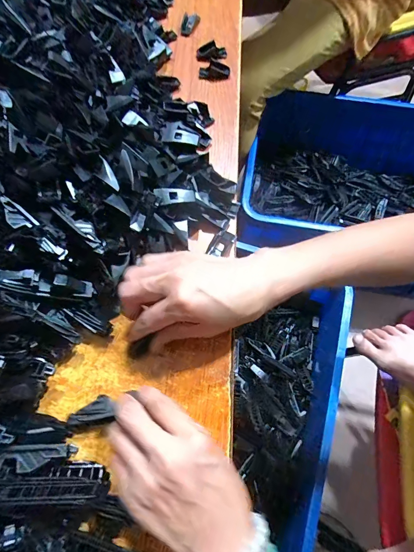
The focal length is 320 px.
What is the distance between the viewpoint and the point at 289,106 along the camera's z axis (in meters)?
0.874

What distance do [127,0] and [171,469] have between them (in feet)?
1.899

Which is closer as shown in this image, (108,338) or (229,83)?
(108,338)

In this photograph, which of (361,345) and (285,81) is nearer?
(361,345)

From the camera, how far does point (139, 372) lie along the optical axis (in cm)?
28.3

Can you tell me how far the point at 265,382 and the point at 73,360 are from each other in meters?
0.445

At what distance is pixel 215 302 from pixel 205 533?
14.1cm

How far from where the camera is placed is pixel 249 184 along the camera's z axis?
712 millimetres

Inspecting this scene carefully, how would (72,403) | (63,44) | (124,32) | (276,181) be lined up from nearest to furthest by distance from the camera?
(72,403) < (63,44) < (124,32) < (276,181)

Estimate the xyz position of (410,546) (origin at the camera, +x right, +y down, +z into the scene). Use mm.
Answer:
(252, 335, 392)

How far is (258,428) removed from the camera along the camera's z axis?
601 millimetres

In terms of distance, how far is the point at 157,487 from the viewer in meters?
0.187

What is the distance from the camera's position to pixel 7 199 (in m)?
0.283

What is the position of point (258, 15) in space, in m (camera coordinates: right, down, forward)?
(0.139, -0.706, 0.858)

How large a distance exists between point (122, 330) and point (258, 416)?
0.418 metres

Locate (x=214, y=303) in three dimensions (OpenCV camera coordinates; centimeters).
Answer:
(0.5, 2.0, 23.1)

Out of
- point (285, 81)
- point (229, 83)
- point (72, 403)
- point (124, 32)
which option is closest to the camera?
point (72, 403)

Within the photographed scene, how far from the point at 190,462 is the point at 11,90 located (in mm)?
358

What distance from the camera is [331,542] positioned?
619 mm

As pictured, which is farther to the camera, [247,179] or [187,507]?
[247,179]

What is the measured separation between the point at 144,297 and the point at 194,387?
3.80 inches

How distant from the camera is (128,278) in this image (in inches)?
10.01

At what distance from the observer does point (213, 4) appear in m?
0.480
